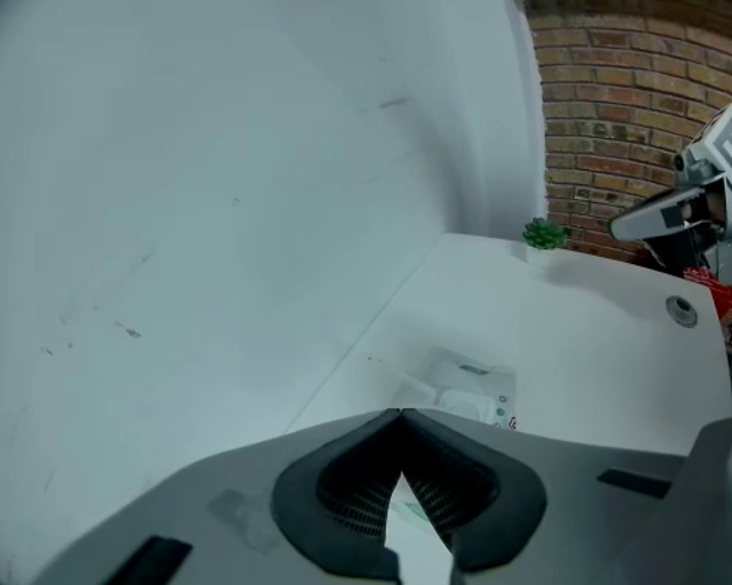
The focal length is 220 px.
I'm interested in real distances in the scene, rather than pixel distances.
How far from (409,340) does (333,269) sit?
0.516 feet

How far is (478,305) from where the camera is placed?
0.331m

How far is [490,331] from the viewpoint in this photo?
0.957 feet

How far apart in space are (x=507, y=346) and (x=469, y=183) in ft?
1.620

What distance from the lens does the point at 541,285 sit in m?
0.305

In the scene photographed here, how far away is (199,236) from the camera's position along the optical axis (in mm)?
193

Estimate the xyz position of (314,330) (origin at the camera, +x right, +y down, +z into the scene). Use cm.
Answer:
(-7.3, 5.3, 31.2)

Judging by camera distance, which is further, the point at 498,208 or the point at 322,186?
the point at 498,208

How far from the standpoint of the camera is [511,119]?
0.438 metres

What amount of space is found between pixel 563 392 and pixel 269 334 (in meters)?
0.365

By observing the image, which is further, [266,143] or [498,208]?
[498,208]

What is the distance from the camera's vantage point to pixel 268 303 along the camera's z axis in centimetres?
25.8

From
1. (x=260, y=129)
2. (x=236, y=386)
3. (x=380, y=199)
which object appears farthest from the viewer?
(x=380, y=199)

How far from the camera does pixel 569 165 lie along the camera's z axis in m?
0.520

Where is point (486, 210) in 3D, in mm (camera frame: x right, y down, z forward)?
(405, -288, 680)

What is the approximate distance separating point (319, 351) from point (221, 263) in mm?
179

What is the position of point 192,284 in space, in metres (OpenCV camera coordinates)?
(-0.171, -0.009, 0.196)

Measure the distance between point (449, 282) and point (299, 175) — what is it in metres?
0.297

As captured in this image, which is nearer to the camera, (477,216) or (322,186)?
(322,186)

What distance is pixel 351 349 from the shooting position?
14.50 inches

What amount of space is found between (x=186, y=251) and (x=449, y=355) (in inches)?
13.08

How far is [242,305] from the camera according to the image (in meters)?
0.237

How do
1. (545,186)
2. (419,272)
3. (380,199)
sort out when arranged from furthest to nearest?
1. (545,186)
2. (419,272)
3. (380,199)
